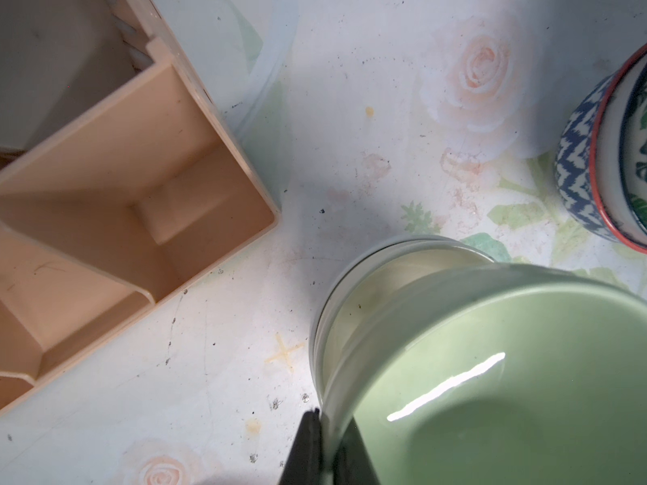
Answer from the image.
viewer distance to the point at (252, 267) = 7.9 in
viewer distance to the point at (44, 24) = 4.9 in
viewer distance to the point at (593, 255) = 8.6 in
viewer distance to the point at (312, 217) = 7.8 in
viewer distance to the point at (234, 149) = 4.7 in
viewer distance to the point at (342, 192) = 7.8 in
